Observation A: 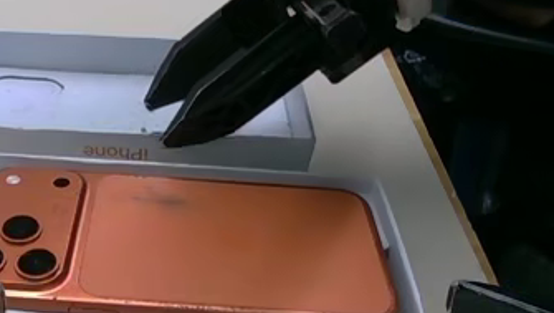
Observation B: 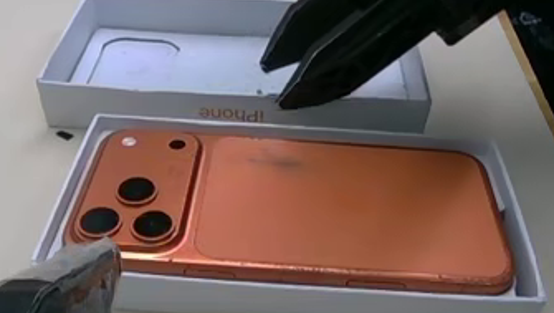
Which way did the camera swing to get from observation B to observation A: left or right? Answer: right
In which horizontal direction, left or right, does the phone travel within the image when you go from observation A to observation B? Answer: right
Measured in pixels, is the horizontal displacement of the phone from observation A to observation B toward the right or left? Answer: right
